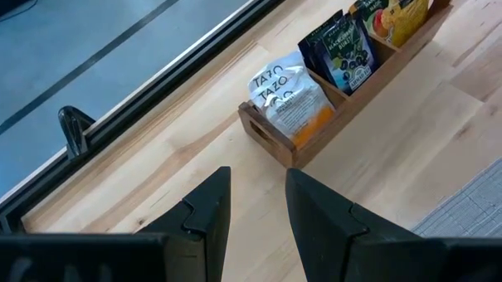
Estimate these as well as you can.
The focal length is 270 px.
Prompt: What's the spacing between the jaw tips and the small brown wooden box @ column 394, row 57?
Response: 239 millimetres

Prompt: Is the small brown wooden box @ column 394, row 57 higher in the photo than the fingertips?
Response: yes

